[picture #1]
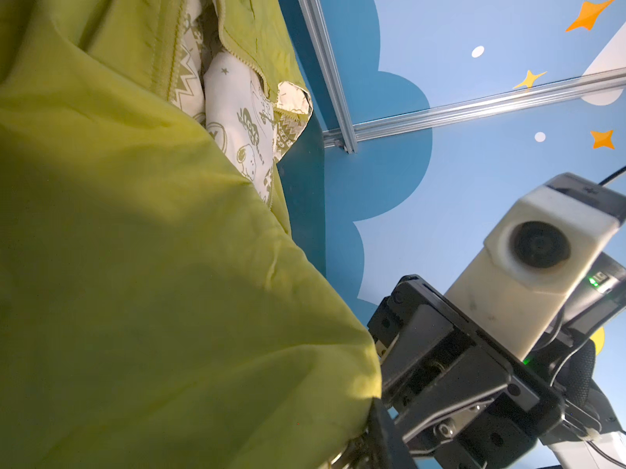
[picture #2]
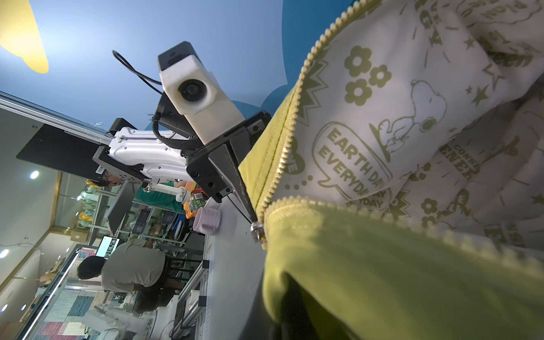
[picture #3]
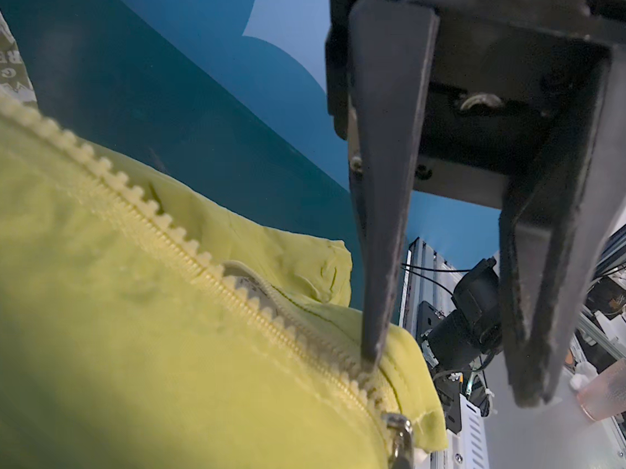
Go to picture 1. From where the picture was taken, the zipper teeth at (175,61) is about 16.9 cm away.
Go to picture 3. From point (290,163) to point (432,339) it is 35.1 cm.
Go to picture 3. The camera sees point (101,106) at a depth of 45.5 cm.
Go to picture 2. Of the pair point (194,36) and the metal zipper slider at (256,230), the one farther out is point (194,36).
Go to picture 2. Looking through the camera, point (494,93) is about 11.9 cm away.
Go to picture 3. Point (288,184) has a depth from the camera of 58.1 cm.
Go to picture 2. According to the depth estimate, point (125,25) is 49.0 cm from the camera.
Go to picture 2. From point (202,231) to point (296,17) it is 76.8 cm.
